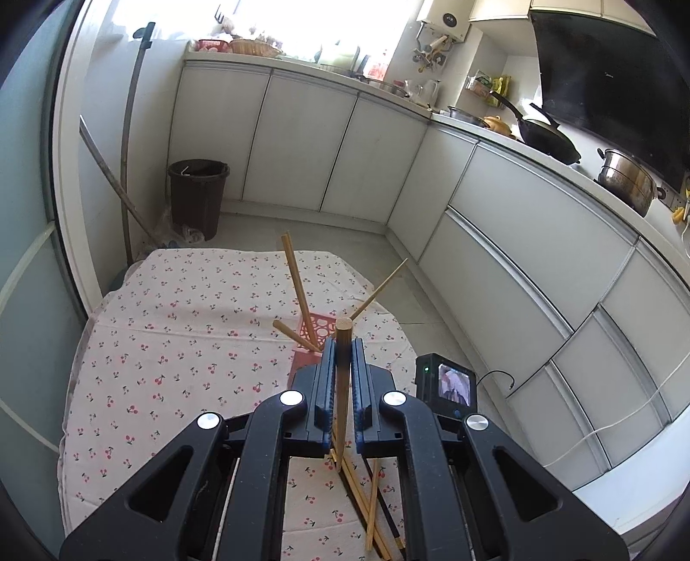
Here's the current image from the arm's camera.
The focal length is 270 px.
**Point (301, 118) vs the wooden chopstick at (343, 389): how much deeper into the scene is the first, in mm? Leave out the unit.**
878

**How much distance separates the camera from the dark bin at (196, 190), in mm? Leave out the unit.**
818

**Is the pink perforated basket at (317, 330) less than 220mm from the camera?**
no

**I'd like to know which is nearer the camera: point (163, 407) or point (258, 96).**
point (163, 407)

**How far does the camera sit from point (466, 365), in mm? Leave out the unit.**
905

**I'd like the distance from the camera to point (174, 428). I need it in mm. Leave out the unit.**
254

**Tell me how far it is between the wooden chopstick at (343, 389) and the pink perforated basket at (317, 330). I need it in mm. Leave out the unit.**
254

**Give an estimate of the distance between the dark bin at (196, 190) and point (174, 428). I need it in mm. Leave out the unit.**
830

